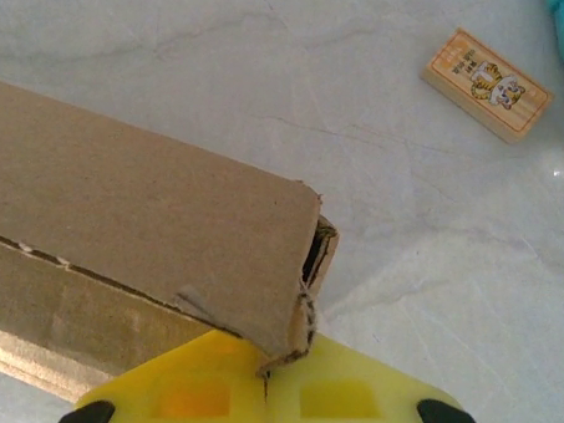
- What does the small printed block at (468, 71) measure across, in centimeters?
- It measures about 3.2cm.
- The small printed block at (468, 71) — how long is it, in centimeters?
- 5.9cm, roughly.
